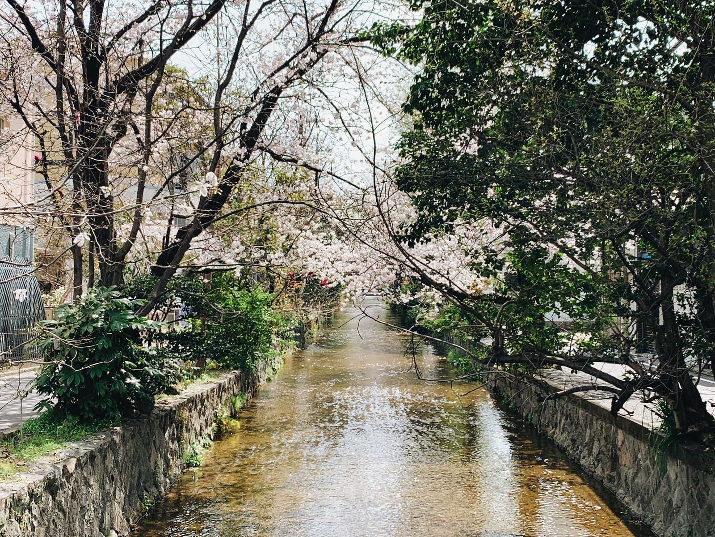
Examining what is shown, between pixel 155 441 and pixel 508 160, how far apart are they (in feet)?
17.7

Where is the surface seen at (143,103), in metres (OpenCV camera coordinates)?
(-3.94, -3.04, 11.05)

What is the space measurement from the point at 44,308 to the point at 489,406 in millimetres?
11169

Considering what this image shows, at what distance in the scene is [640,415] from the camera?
24.2 feet

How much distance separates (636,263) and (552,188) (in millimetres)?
1228

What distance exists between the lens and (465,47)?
629 centimetres

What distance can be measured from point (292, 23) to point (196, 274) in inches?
199

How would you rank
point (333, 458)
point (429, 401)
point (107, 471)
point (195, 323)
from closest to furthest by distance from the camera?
point (107, 471) → point (333, 458) → point (195, 323) → point (429, 401)

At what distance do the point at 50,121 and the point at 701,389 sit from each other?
462 inches

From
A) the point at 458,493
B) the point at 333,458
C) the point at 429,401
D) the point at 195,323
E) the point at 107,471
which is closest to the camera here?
the point at 107,471

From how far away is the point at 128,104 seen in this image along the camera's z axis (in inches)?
408

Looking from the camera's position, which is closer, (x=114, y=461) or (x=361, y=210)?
(x=114, y=461)

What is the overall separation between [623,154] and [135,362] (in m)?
5.78

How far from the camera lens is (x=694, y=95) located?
5621 mm

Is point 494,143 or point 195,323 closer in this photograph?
point 494,143

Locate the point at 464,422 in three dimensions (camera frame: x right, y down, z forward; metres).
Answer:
(2.07, 2.97, 11.58)

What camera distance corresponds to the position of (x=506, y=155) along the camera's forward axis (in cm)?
656

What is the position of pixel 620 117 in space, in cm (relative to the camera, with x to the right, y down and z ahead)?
(244, -140, 555)

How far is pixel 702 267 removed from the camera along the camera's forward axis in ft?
18.1

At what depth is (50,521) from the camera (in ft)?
15.3

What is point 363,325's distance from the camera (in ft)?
129

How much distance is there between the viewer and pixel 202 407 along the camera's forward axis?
977 cm

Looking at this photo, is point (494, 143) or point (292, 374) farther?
point (292, 374)
